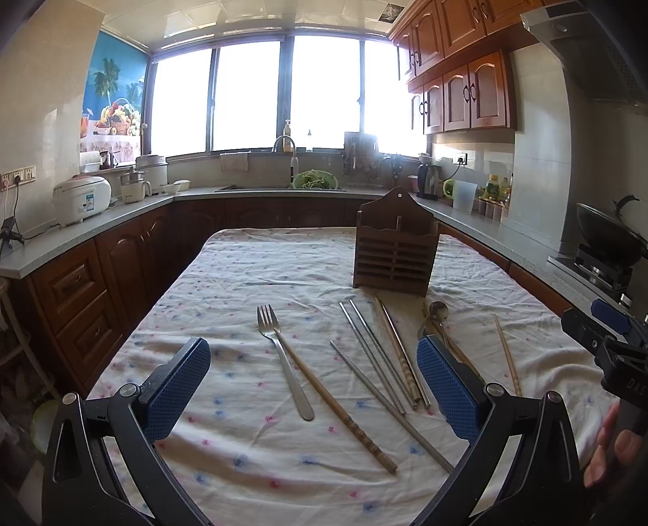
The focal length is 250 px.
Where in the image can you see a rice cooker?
(81, 198)

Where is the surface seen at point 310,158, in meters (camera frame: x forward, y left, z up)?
(1.801, 0.013, 0.821)

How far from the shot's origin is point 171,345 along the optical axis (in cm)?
28.0

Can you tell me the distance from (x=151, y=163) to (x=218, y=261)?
1.48 metres

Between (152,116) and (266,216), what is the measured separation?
171.1 centimetres

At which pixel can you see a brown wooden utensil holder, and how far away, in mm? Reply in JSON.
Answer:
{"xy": [395, 247], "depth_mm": 409}

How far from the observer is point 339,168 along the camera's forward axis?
71.91 inches

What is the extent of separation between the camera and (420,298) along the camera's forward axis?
0.42m

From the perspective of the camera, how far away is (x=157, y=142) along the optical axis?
1.83 metres

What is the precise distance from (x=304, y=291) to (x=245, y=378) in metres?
0.21

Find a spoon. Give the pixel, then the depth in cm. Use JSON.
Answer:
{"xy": [439, 313], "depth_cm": 34.7}

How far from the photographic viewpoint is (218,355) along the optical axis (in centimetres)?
27.8

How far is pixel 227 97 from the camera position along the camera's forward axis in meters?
1.75

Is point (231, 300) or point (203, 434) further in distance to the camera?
point (231, 300)

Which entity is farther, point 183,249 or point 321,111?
point 321,111

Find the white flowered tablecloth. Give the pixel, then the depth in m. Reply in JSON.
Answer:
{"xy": [242, 275], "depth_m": 0.484}

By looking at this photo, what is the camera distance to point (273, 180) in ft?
6.04

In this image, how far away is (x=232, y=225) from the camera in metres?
1.44

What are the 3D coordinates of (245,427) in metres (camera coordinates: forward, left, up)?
(0.189, 0.060, -0.149)

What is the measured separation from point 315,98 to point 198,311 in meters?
2.08

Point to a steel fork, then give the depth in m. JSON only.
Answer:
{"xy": [283, 356], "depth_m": 0.281}

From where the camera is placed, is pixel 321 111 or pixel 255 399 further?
pixel 321 111
